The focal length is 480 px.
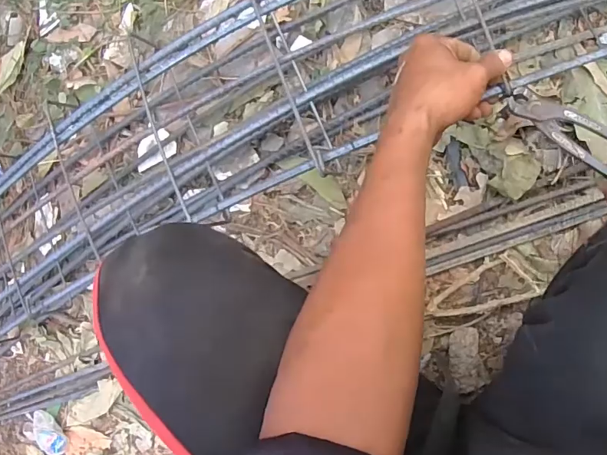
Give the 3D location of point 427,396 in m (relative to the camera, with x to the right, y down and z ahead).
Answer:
(0.105, 0.148, 0.385)

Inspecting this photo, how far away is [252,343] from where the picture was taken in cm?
27.4

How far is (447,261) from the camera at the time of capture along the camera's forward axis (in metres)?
0.542

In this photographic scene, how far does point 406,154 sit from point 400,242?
67 millimetres

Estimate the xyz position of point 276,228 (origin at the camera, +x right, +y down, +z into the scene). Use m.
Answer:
(-0.034, 0.001, 0.596)

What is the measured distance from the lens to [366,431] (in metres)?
0.233

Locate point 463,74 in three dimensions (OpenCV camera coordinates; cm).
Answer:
(12.1, -12.3, 34.5)

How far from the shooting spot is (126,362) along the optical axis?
0.844 feet

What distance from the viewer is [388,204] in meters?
0.302

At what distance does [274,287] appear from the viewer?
0.303 meters

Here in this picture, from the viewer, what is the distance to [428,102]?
0.335m

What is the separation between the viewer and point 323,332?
0.253 meters

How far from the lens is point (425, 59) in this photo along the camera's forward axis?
0.358 m
